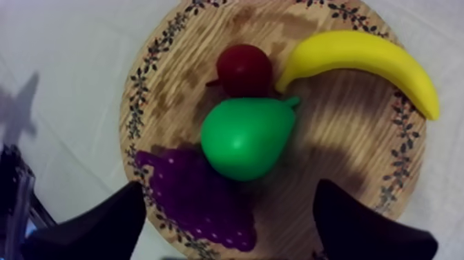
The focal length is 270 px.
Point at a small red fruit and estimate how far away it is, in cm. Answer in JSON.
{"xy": [244, 69], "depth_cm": 21.3}
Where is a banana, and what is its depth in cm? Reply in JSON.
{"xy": [366, 59], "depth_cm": 19.8}
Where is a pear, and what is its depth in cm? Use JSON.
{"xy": [248, 137], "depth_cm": 20.0}
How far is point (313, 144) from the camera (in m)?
0.236
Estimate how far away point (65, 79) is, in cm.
32.7
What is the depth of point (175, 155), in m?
0.222
